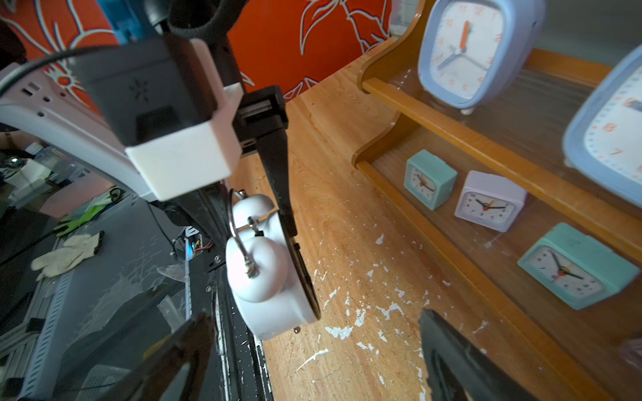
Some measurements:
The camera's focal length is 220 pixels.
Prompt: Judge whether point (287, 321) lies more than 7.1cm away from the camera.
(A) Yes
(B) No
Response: A

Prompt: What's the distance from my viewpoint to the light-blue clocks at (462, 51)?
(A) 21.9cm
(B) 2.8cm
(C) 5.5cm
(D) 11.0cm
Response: A

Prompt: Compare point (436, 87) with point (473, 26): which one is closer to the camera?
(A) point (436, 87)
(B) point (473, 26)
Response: B

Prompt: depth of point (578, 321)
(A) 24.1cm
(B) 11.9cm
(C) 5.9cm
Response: A

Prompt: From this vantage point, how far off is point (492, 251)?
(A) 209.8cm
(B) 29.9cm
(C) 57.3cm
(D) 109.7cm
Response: B

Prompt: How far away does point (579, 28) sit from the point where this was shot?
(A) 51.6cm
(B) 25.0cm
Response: B

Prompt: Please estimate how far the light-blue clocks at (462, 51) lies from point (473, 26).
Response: 2.1cm

